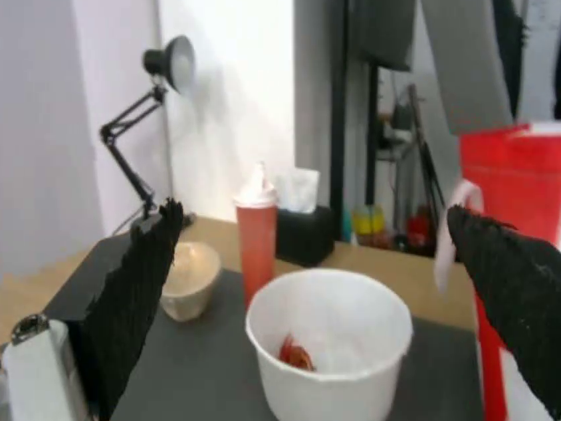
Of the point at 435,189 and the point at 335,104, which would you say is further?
the point at 435,189

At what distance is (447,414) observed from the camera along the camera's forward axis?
438 mm

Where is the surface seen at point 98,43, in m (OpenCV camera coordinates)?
(-0.708, -0.488, 1.271)

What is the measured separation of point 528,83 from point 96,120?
105.34 inches

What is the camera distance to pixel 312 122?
1077 millimetres

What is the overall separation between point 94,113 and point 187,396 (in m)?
1.19

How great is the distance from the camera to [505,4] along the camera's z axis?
1.46 meters

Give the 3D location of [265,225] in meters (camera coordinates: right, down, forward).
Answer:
(-0.028, 0.020, 0.596)

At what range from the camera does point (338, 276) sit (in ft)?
1.84

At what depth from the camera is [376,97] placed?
1498 millimetres

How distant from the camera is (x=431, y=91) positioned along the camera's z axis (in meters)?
2.73

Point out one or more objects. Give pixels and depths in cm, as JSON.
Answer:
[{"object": "red cup", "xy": [257, 240], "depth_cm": 59.9}]

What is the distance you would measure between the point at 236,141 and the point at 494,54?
112.3 cm

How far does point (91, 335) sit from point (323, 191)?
1133mm

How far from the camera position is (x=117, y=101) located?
1285 millimetres

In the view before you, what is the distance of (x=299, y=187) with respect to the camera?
2.917 ft

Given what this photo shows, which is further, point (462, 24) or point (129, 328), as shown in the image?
point (462, 24)

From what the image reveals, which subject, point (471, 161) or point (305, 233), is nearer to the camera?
point (471, 161)
